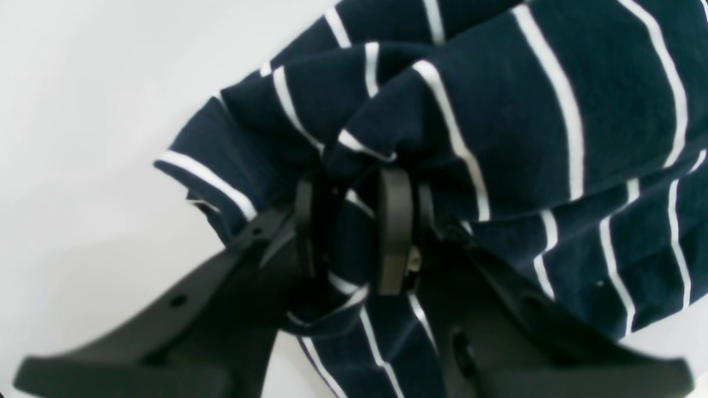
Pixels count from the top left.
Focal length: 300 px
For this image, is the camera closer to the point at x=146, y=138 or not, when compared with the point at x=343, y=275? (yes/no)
No
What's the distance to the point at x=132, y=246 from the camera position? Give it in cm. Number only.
13.5
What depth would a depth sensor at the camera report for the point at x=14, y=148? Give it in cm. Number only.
12.2
